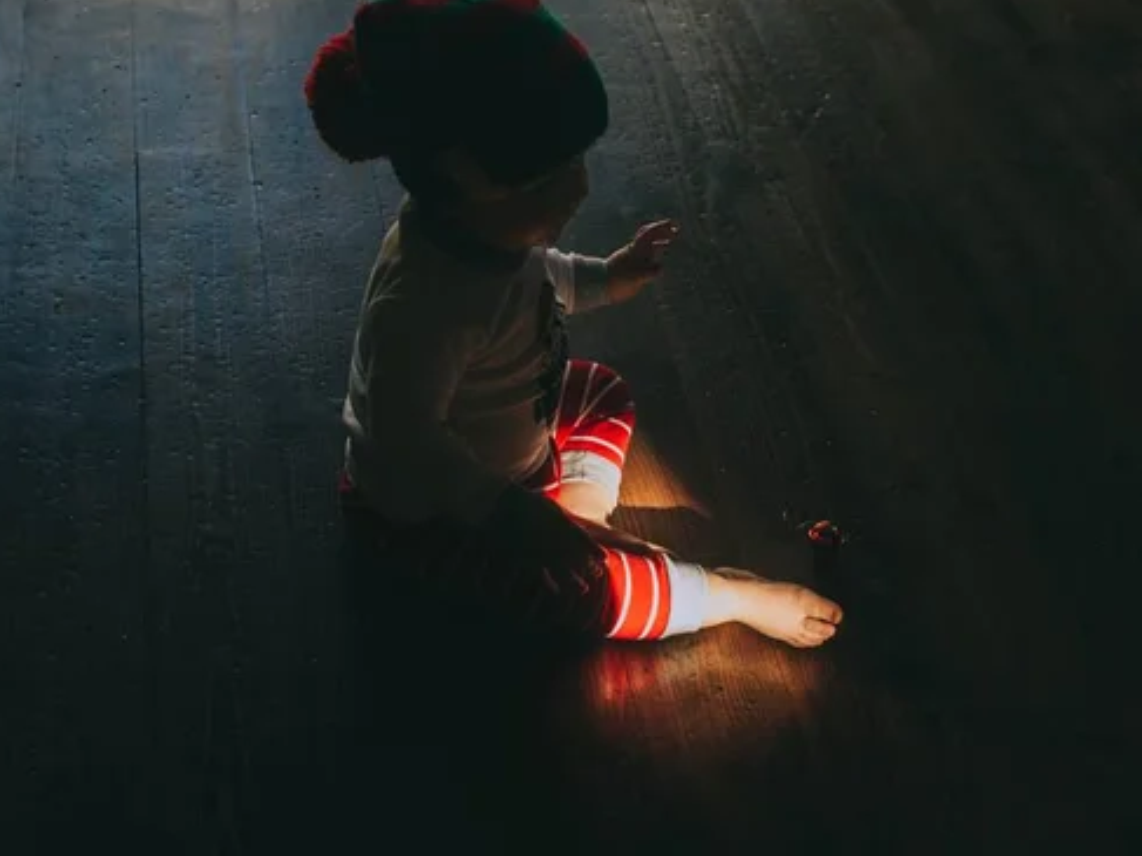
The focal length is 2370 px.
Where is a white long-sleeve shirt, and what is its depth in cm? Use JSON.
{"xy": [458, 369], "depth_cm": 176.9}
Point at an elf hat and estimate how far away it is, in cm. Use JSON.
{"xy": [460, 76], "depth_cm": 162.8}
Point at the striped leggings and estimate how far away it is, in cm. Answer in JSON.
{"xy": [531, 568], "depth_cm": 187.5}
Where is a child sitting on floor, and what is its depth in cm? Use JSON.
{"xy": [493, 324], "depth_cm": 177.2}
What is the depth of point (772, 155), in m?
2.42
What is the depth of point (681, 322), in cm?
224.3
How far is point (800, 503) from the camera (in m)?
2.09
